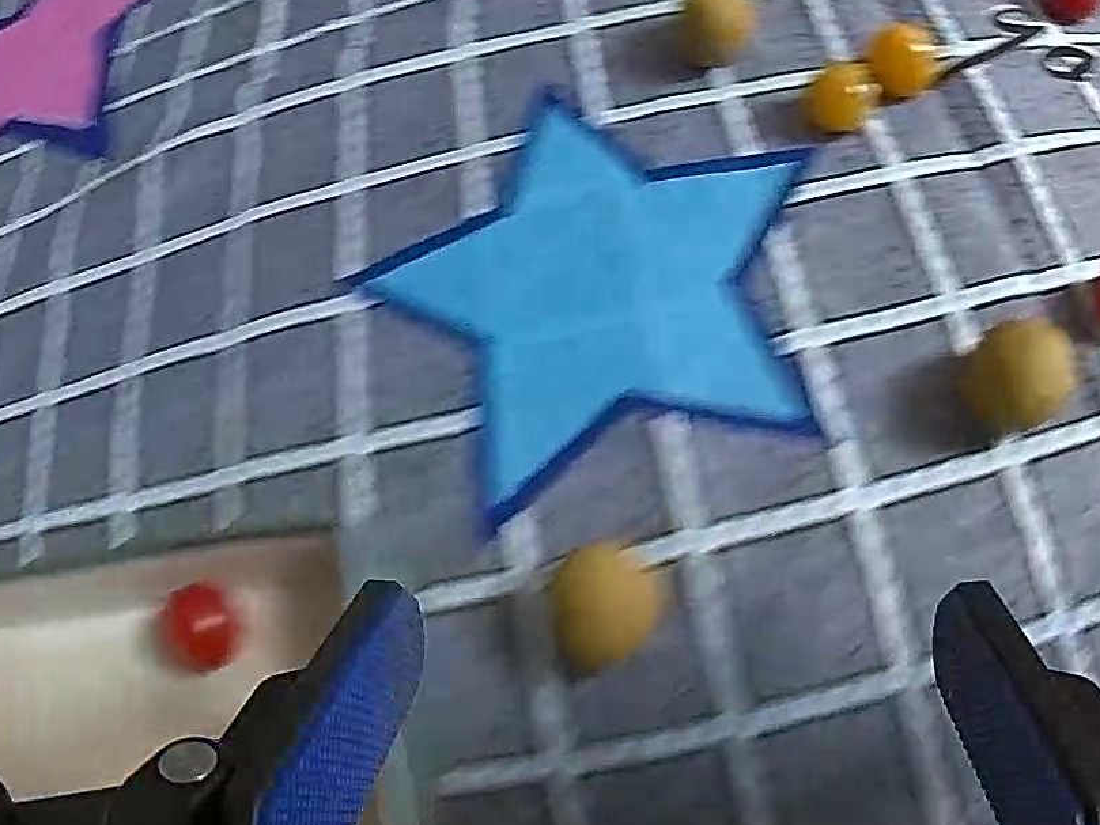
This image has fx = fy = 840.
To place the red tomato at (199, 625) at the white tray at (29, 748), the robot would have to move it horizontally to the left in the image.
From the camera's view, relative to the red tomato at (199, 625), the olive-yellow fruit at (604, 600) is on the right.
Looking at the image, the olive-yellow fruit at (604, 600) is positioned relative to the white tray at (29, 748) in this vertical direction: up.
